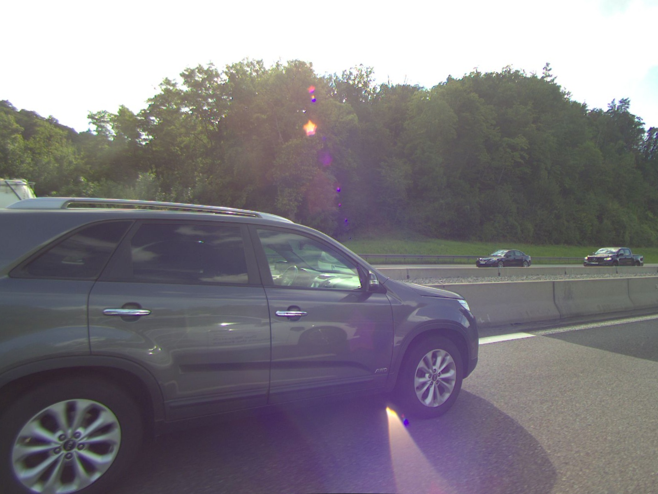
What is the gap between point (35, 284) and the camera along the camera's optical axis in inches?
84.9

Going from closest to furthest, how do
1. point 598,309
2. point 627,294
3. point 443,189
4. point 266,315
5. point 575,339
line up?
1. point 266,315
2. point 575,339
3. point 598,309
4. point 627,294
5. point 443,189

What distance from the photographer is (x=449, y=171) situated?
63.0m

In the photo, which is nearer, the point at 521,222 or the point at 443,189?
the point at 443,189

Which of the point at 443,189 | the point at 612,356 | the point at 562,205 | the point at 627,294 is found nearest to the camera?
the point at 612,356

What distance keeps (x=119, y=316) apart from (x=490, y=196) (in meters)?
69.0

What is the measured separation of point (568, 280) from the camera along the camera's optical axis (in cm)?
963

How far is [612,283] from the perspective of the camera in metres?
10.6

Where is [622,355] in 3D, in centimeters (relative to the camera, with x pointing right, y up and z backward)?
(425, -151, -560)

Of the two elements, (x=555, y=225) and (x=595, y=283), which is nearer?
(x=595, y=283)

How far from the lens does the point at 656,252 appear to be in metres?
73.2

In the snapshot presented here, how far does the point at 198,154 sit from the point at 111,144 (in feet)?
33.5

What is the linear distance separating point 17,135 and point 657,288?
4950 centimetres

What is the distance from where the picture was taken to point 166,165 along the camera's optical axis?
2160 inches

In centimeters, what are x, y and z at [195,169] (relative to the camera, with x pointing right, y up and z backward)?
(-1606, 901, -5019)

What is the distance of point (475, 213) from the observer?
190ft

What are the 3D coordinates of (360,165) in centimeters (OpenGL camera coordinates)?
(471, 1132, -5864)

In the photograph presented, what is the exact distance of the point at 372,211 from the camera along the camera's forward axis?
59.0 meters

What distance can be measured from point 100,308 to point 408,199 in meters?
60.5

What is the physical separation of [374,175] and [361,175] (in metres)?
1.91

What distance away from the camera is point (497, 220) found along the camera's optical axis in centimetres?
6210

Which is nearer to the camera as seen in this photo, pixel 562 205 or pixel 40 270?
pixel 40 270

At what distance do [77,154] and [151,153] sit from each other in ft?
35.8
